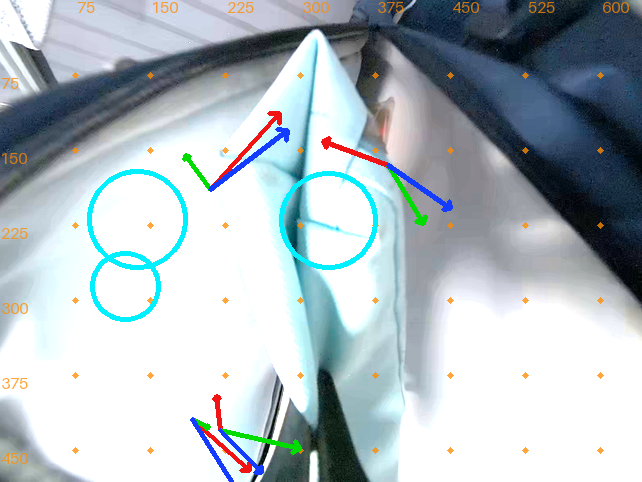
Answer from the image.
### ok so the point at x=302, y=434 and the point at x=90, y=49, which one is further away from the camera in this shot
The point at x=90, y=49.

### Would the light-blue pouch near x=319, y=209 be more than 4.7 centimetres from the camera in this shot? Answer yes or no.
Yes.

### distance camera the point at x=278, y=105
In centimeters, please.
About 7 centimetres.

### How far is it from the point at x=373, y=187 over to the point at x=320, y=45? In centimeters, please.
About 4 centimetres.

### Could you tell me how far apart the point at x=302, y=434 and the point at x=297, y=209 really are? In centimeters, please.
About 5 centimetres.

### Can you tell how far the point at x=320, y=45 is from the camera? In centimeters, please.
About 8 centimetres.

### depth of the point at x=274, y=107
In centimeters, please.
About 7 centimetres.

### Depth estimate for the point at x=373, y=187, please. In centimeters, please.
About 8 centimetres.

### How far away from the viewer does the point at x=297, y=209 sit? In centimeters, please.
About 8 centimetres.

